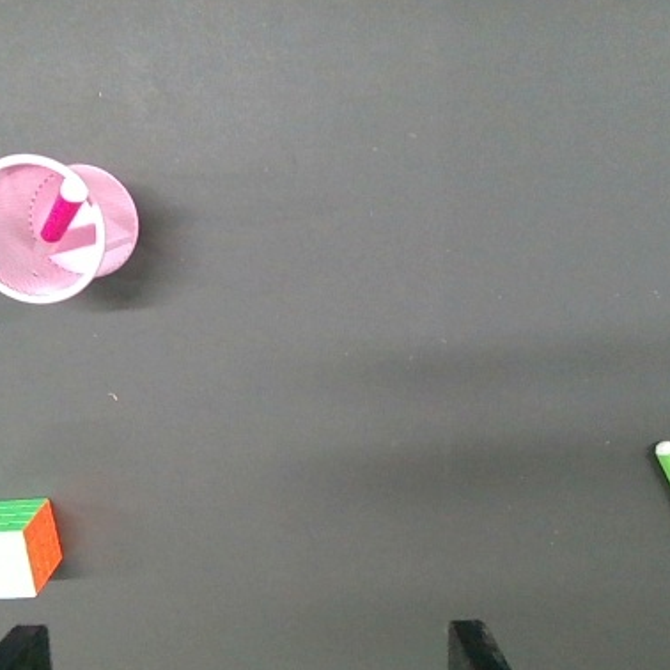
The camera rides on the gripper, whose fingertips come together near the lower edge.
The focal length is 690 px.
- horizontal and vertical end effector correction for the pink marker near (71, 195) (inches): 4.8 left, then 6.5 up
- the pink marker near (71, 195) along-axis offset from the fingertips (inches): 10.0
